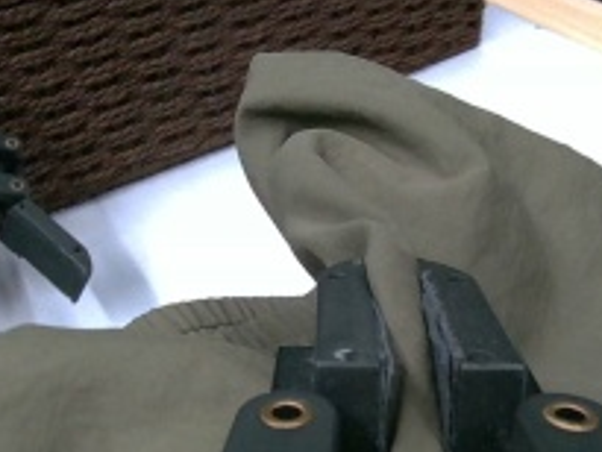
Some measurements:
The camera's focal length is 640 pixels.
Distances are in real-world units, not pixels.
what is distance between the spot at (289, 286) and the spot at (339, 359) It's about 20.9 centimetres.
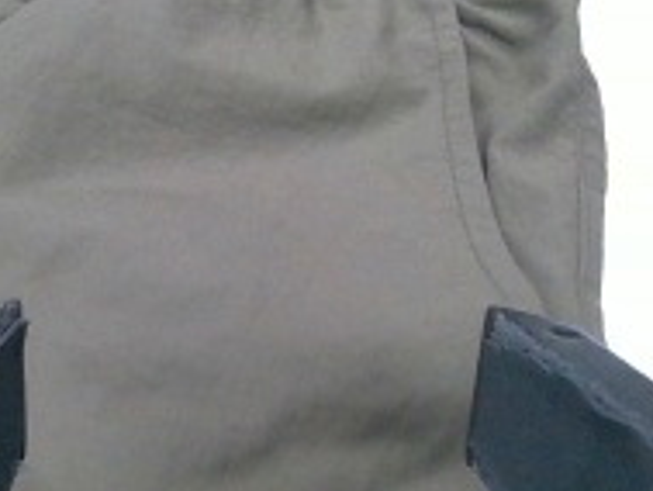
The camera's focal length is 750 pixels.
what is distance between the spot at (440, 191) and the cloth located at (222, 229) It's about 6.1 centimetres.
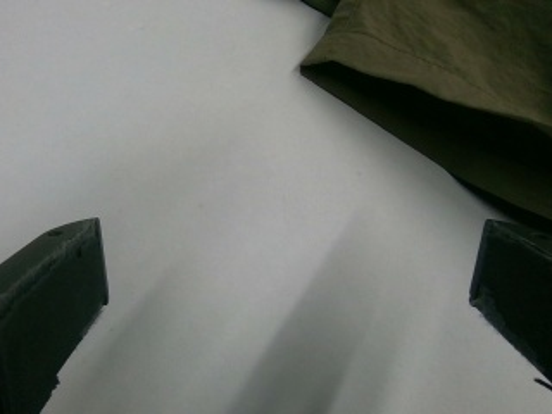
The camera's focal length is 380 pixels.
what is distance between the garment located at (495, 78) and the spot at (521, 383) It's about 15.3 centimetres.
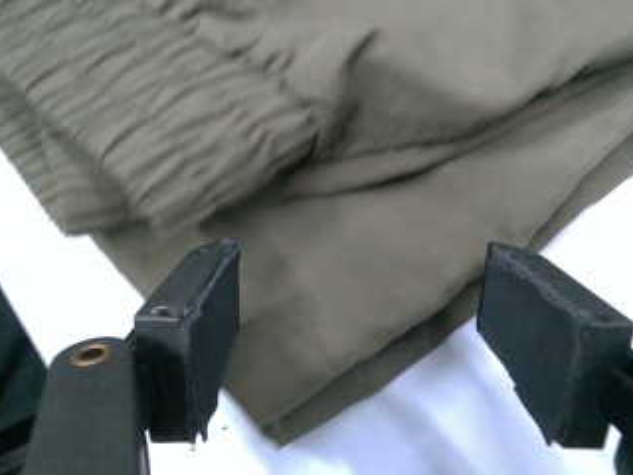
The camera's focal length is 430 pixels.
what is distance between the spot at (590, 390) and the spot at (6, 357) It's about 23.9 centimetres.
